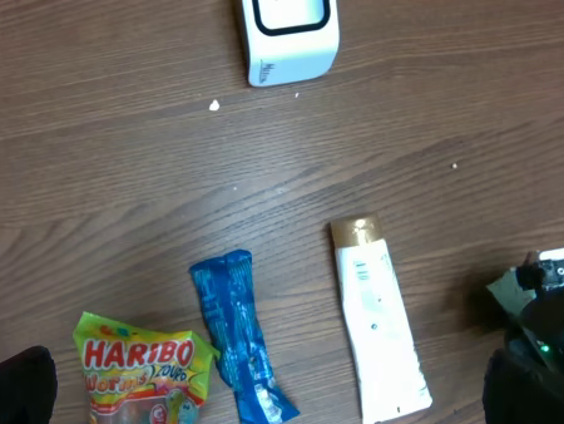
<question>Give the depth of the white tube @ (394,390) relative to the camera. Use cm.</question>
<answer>41.3</answer>
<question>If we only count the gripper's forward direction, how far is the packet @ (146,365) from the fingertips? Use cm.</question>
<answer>20.1</answer>
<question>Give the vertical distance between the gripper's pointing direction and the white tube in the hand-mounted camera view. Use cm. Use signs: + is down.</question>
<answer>25.9</answer>
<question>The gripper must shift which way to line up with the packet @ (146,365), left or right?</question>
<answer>left</answer>
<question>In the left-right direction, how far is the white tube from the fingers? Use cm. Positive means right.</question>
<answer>13.3</answer>
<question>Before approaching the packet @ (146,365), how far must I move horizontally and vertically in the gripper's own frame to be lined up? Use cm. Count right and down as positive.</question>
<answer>[-10.5, 19.9]</answer>
